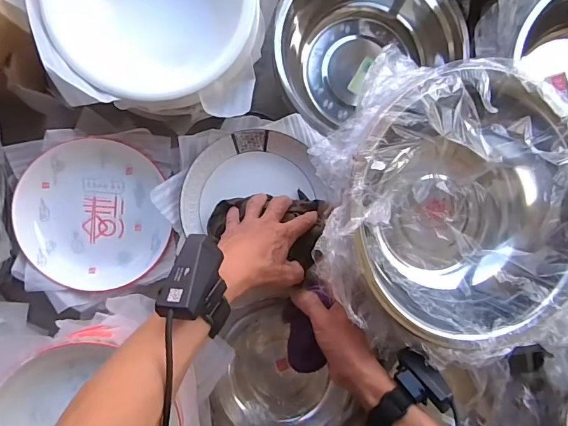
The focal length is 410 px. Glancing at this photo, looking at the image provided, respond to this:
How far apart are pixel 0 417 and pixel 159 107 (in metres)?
0.38

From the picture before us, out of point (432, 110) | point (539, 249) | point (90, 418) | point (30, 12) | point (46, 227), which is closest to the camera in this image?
point (90, 418)

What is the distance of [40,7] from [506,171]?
569 mm

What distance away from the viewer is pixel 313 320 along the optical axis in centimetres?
45.9

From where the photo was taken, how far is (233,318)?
1.988ft

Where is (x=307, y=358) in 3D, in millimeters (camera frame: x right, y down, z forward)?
(29, 181, 487)

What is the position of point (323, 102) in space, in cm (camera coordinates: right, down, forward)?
(6.4, -17.6, 66.2)

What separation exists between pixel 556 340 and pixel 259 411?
1.454ft

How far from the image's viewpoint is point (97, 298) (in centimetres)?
55.2

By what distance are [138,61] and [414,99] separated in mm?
348

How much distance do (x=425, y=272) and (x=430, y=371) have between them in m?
0.12

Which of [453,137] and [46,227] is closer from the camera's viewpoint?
[453,137]

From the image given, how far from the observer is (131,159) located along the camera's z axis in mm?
574

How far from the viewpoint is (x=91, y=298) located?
0.55 metres

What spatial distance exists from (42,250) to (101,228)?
77 millimetres

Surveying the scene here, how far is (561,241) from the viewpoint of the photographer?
0.43 metres

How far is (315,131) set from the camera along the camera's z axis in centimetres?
55.8

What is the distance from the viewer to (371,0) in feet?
1.79

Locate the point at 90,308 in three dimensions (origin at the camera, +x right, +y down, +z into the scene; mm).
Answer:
(-259, 130, 546)

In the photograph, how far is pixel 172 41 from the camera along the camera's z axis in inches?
21.66

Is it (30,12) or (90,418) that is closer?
(90,418)

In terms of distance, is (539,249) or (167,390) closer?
(167,390)

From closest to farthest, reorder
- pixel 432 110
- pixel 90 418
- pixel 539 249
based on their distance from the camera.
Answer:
pixel 90 418
pixel 432 110
pixel 539 249
